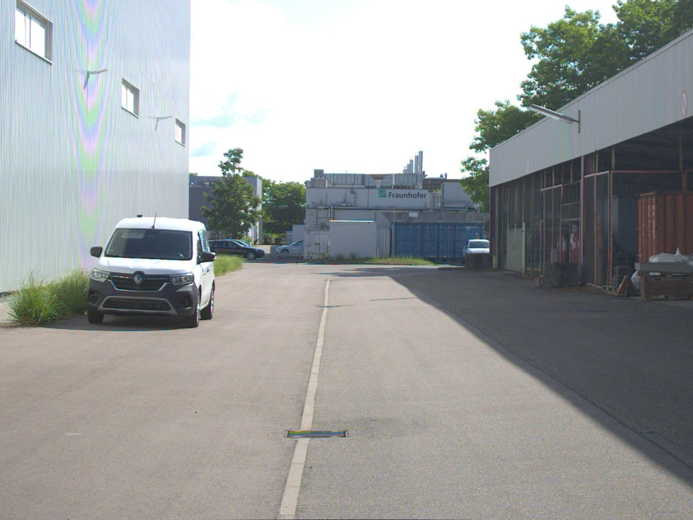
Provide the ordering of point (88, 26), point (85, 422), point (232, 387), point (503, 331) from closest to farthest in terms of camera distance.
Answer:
1. point (85, 422)
2. point (232, 387)
3. point (503, 331)
4. point (88, 26)

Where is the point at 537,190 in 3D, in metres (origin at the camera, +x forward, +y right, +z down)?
(60.06, 7.72, -2.79)

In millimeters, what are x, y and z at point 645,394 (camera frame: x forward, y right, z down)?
(14169, 2846, 1279)

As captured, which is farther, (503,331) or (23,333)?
(503,331)

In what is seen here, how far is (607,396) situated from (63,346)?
8.28m

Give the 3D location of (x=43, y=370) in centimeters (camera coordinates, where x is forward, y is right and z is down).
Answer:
(1625, -331, 120)

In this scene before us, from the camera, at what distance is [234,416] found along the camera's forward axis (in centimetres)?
1312

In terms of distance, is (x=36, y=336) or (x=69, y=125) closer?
(x=36, y=336)

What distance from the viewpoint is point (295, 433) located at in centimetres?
1220

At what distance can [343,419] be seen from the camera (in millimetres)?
13162

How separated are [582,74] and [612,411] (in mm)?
62081

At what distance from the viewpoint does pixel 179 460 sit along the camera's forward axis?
10371 mm

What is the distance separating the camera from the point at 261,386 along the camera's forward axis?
15.6m

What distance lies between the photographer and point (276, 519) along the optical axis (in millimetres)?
8380

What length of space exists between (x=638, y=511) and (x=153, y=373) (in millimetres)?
9059

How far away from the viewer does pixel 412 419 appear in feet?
42.2

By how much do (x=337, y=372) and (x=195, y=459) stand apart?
7.15 meters

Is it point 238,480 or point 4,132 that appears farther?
point 4,132

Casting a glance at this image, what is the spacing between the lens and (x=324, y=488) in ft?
30.8

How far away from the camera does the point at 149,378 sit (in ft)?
52.5

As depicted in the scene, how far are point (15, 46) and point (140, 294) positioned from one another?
9779 millimetres

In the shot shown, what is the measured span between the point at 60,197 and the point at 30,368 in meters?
20.1

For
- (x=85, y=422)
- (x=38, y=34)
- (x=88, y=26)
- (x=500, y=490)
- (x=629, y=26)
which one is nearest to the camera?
(x=500, y=490)
